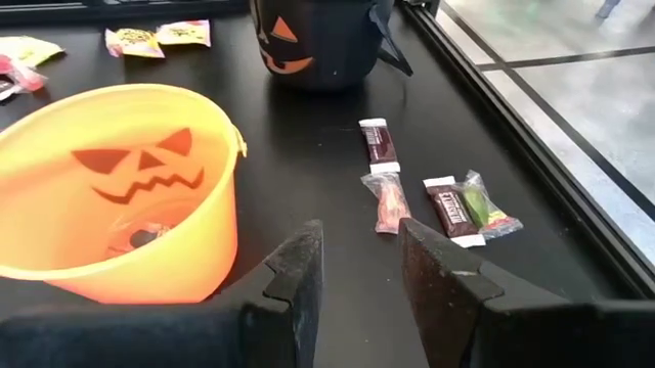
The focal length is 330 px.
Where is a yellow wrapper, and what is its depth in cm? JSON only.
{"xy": [182, 32], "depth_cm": 49.0}
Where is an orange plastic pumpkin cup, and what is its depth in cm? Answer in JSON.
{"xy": [119, 157], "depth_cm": 26.3}
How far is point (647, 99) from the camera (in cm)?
184.3
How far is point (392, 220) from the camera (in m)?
0.299
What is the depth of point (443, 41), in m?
0.494
